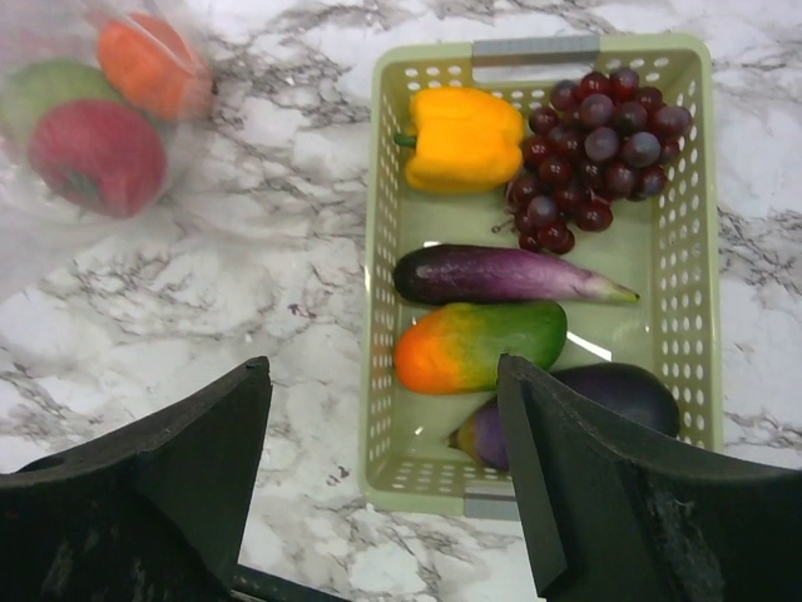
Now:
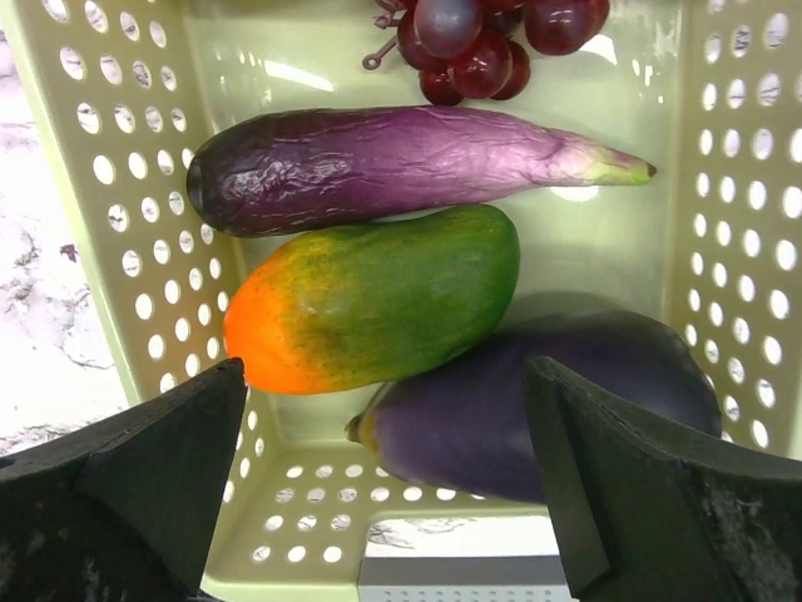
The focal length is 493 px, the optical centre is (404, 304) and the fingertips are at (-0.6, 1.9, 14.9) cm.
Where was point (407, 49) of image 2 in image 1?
[519, 223]
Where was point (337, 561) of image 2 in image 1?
[448, 491]
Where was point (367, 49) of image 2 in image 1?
[495, 223]
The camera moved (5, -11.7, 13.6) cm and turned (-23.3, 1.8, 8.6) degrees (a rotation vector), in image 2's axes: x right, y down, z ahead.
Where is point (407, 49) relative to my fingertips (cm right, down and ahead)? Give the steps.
Same point in image 1: (519, 223)
Lens distortion: small
With the camera's turn undone = (519, 223) rotated by (23.3, -1.8, -8.6) degrees = (489, -29)
Shift in x = 489 - 407 = 82 px
Pixels from centre = 489 - 404 = 85 px
Depth = (focal length * move right - pixels from centre * move ahead) / shift = (493 * 5 - 85 * 13.6) / 82 = (2465 - 1156) / 82 = 1309 / 82 = 16.0 cm
Right of the camera = (x - centre x) * depth / focal length = (407 - 404) * 16.0 / 493 = 0.1 cm
Down from the camera = (y - centre y) * depth / focal length = (49 - 304) * 16.0 / 493 = -8.3 cm
From the fingertips = (right, down, depth) - fingertips = (0.1, -8.3, 16.0) - (-0.6, 1.9, 14.9) = (0.7, -10.2, 1.1) cm
Between the fingers? no
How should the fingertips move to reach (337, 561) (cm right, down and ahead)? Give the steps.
Same point in image 1: (448, 491)
Lens distortion: small
With the camera's turn undone = (448, 491) rotated by (23.3, -1.8, -8.6) degrees = (441, 276)
Shift in y = 276 - 561 = -285 px
Pixels from centre = 276 - 304 = -28 px
Depth = (focal length * move down - pixels from centre * move ahead) / shift = (493 * (-11.7) - (-28) * 13.6) / (-285) = (-5768.1 - (-380.8)) / (-285) = -5387.3 / (-285) = 18.9 cm
Right of the camera = (x - centre x) * depth / focal length = (337 - 404) * 18.9 / 493 = -2.6 cm
Down from the camera = (y - centre y) * depth / focal length = (561 - 304) * 18.9 / 493 = 9.9 cm
From the fingertips = (right, down, depth) - fingertips = (-2.6, 9.9, 18.9) - (-0.6, 1.9, 14.9) = (-2.0, 8.0, 4.0) cm
Between the fingers? no
